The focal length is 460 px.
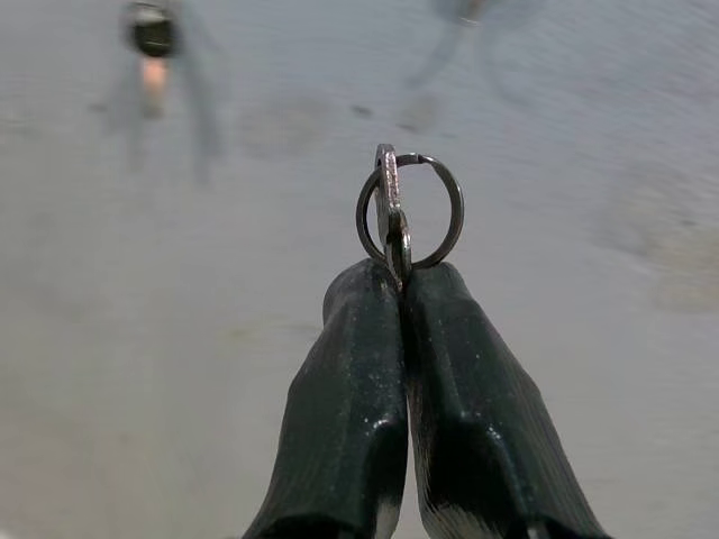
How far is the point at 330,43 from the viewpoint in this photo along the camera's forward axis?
12.90 inches

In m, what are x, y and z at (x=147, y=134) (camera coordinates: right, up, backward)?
(-0.185, 0.113, -0.395)

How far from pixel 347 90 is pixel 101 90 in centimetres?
22.7

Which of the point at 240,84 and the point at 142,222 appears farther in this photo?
the point at 142,222

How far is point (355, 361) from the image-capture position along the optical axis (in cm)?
6.4

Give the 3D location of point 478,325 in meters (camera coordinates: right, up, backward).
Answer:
(0.019, -0.010, -0.071)

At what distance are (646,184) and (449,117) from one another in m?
0.135

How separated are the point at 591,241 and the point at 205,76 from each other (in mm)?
320

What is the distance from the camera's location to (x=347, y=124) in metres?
0.341

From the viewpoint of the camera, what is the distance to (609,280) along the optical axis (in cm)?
31.1

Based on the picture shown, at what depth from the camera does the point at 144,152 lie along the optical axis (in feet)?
1.314

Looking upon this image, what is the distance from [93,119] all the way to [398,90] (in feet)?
0.921

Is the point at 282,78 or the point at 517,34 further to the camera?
the point at 282,78

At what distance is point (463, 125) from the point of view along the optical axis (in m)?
0.313

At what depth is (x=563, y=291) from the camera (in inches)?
12.62

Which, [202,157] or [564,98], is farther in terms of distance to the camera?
[202,157]

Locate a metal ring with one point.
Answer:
(409, 208)

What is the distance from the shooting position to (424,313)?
75 mm
